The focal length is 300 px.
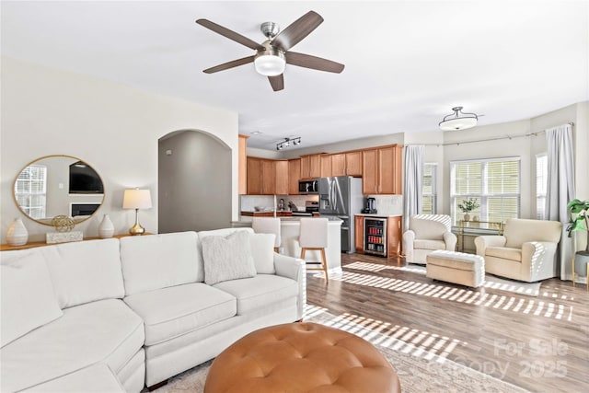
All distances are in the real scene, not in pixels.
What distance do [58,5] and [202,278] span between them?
2.43 metres

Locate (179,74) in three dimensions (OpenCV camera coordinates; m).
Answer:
(-1.31, -1.40, 3.41)

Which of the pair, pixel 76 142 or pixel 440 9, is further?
pixel 76 142

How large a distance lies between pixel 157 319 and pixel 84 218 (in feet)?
7.58

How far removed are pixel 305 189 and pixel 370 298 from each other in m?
4.67

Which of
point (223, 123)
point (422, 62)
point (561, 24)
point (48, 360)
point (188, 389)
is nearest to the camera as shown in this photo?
point (48, 360)

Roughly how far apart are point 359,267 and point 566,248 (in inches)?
124

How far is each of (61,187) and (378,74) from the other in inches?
152

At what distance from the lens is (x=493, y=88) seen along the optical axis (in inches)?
152

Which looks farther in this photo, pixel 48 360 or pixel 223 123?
pixel 223 123

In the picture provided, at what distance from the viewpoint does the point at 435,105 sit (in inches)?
180

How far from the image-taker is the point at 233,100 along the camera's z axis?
172 inches

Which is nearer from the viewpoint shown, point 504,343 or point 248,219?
point 504,343

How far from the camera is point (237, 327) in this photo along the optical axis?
2.43 metres

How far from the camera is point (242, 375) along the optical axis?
4.59 ft

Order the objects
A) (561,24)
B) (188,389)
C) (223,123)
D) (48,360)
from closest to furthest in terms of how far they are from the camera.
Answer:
(48,360) < (188,389) < (561,24) < (223,123)

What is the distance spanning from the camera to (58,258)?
84.2 inches

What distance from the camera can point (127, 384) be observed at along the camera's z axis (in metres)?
1.73

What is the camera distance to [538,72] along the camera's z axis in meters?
3.35

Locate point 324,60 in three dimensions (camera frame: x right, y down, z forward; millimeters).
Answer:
(235, -1071, 2342)

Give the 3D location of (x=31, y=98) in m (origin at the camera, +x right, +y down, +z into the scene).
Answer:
(-2.79, -1.05, 3.17)

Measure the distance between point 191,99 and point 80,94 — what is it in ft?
4.36

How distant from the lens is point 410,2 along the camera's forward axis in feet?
6.98
